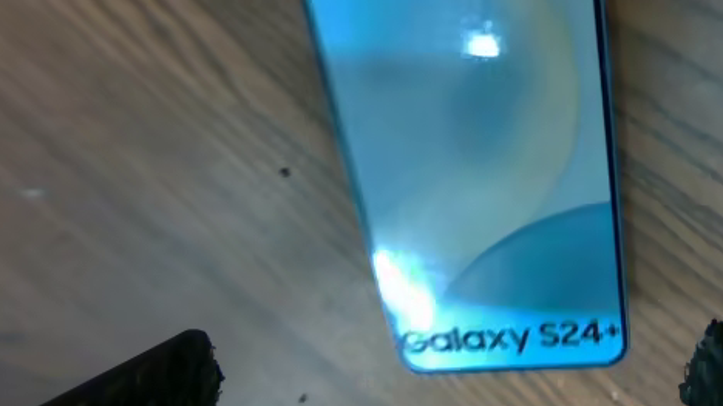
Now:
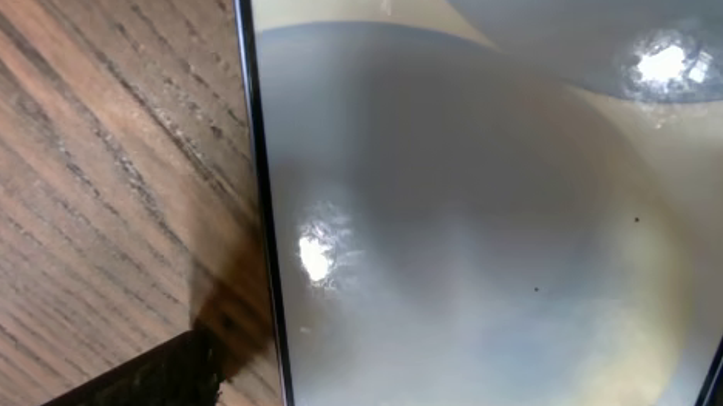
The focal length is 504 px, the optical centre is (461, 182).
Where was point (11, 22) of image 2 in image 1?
out of view
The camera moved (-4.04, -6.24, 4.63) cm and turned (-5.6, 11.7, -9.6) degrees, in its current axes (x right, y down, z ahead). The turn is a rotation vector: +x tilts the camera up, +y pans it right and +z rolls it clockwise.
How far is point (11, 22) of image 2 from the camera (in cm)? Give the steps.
In image 1: out of view, so can't triangulate
Depth by eye ≈ 7.0 cm
